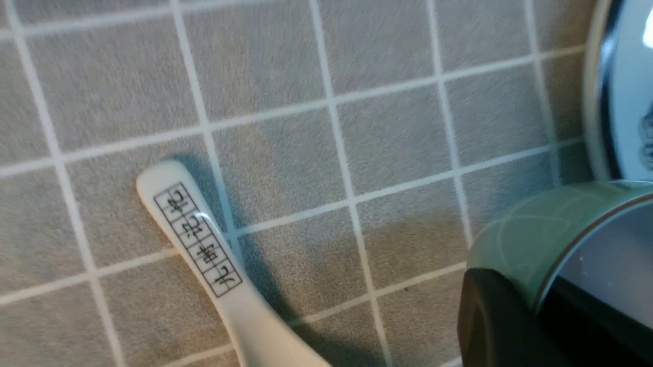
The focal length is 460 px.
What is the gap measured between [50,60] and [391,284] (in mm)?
141

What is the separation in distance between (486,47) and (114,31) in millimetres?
139

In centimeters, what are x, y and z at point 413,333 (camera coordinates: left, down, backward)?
(-3.5, 5.9, -18.8)

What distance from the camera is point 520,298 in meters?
0.10

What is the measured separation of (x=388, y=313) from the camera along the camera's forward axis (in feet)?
0.60

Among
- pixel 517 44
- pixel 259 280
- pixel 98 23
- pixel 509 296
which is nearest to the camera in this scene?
pixel 509 296

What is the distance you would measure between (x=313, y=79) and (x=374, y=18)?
0.109ft

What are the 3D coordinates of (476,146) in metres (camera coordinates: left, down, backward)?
(-0.061, -0.018, -0.191)

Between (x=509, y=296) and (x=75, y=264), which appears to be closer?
(x=509, y=296)

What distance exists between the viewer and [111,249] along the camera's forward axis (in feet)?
0.50

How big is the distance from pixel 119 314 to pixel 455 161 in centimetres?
13.7

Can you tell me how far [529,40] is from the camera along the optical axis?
19.5 centimetres

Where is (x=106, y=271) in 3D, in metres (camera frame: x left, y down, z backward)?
(0.073, 0.027, -0.153)

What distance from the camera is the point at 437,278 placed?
190 millimetres

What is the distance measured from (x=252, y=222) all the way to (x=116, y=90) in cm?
6.2

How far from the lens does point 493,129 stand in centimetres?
19.3

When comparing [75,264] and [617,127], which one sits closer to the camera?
[75,264]

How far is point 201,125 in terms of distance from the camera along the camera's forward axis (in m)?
0.16

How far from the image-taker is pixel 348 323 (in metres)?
0.18

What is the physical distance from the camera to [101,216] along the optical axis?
0.15m

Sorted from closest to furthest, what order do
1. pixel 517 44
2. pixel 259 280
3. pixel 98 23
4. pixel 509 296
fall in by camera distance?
pixel 509 296, pixel 98 23, pixel 259 280, pixel 517 44

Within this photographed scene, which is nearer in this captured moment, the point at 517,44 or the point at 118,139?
the point at 118,139

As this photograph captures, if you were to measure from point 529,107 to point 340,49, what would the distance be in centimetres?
8.8
